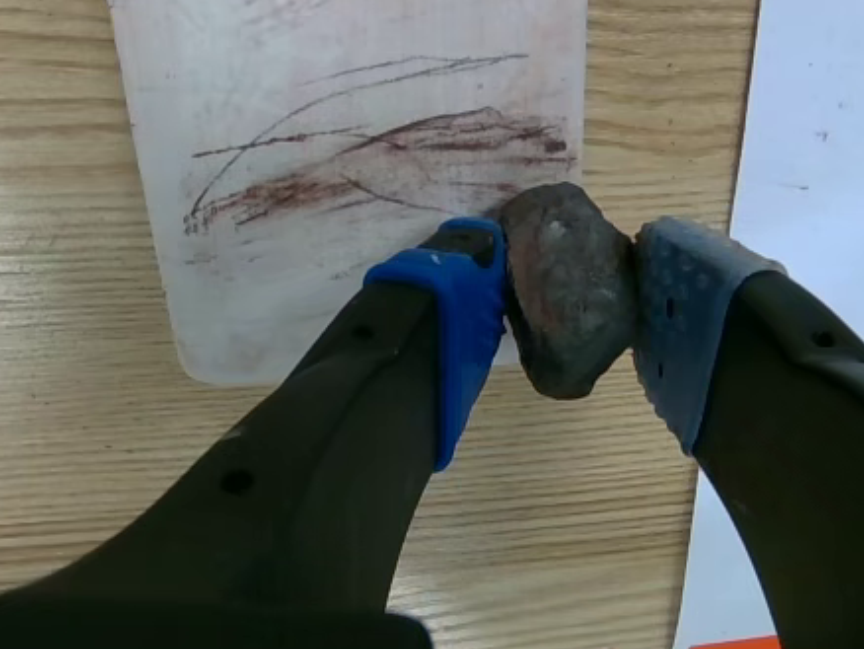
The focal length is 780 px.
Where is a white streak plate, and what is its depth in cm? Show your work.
Location: (338, 22)
Edges: (123, 73), (584, 73)
Size in the image = 584 − 123 = 461 px
Real size ≈ 5.8 cm
Distance = focal length × real size / size in the image = 780 × 5.8 / 461 = 9.8 cm
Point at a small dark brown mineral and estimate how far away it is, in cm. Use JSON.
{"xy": [563, 285], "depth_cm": 11.7}
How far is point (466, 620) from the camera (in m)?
0.160
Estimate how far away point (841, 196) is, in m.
0.133
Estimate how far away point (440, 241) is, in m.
0.107
